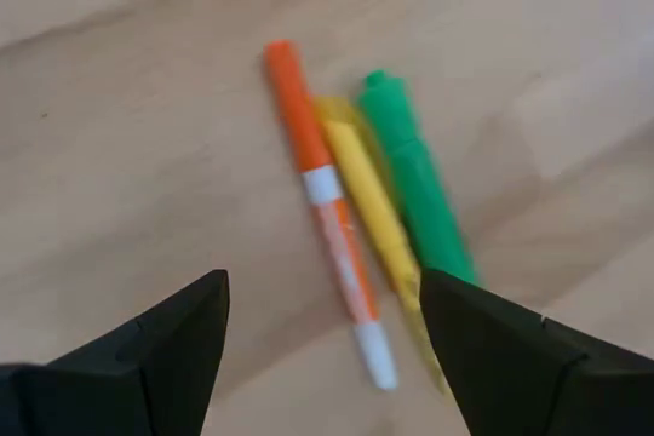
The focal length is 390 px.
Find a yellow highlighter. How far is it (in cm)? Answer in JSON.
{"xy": [333, 108], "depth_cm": 14.7}
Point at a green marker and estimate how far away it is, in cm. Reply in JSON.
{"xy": [384, 103], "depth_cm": 14.5}
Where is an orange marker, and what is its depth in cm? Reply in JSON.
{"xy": [315, 161], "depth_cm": 14.5}
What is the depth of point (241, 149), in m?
0.147
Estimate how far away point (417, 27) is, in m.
0.163
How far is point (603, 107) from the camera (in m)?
0.191
